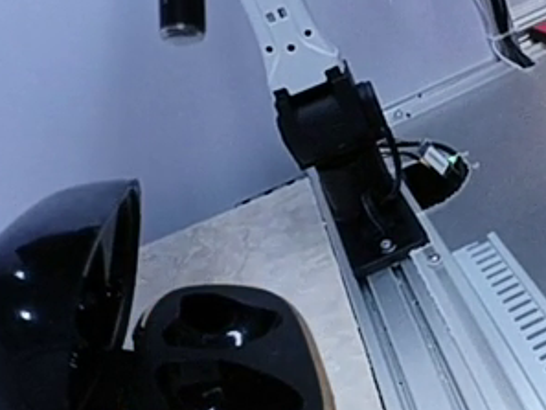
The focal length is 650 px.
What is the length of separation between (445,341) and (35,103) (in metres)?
0.571

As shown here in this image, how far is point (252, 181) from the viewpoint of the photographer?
2.736ft

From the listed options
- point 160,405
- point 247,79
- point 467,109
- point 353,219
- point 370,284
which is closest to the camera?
point 160,405

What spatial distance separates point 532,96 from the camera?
2.186 feet

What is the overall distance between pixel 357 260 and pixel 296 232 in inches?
4.56

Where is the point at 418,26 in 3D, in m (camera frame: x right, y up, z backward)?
(0.182, 0.216, -0.769)

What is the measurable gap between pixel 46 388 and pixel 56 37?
0.722 m

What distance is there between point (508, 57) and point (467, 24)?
0.066 metres

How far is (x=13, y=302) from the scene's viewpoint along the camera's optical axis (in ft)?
0.277

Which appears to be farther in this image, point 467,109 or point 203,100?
point 203,100

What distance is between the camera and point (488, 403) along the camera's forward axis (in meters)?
0.370

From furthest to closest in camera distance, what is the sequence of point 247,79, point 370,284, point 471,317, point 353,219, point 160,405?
point 247,79
point 353,219
point 370,284
point 471,317
point 160,405

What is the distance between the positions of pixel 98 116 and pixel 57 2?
150 mm

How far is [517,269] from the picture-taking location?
1.513 ft

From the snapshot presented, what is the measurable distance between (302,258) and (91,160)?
0.340 m

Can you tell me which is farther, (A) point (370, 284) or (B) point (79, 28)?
(B) point (79, 28)

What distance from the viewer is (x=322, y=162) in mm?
568

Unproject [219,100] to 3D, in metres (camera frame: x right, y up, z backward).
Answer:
(-0.065, 0.128, -0.784)

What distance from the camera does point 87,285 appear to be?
0.088 m

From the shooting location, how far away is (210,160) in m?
0.817

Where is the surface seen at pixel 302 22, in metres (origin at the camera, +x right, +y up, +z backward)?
(0.025, 0.145, -0.507)

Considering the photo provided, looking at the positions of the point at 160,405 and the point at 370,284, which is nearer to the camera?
the point at 160,405

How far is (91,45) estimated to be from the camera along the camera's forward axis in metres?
0.738
